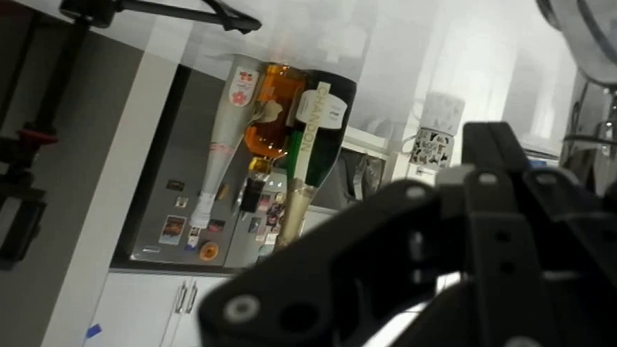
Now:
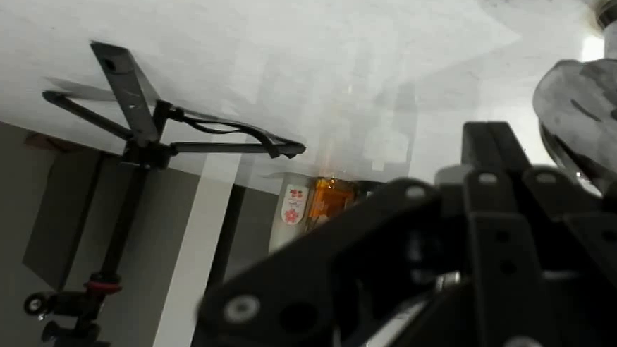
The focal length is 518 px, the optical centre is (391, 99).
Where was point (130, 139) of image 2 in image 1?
out of view
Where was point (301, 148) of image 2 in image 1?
[256, 24]
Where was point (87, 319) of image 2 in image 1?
[19, 166]
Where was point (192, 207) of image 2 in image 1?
[132, 87]
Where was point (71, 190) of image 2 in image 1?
[0, 55]
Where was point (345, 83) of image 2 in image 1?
out of view
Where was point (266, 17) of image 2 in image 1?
out of view
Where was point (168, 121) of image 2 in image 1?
out of view
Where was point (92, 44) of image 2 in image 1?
out of view
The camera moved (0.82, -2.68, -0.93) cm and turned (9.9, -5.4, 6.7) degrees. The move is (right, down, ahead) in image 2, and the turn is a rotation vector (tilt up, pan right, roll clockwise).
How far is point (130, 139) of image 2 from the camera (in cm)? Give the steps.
Same point in image 1: out of view, so can't triangulate
Estimated depth ≈ 54.2 cm
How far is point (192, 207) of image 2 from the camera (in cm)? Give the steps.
Same point in image 1: (132, 87)
Lens distortion: small
Corrected for the turn = (132, 87) rotated by (-9.9, 5.4, -6.7) degrees = (192, 203)
Shift in y = 203 − 207 = -4 px, too small to triangulate
Estimated depth ≈ 247.6 cm
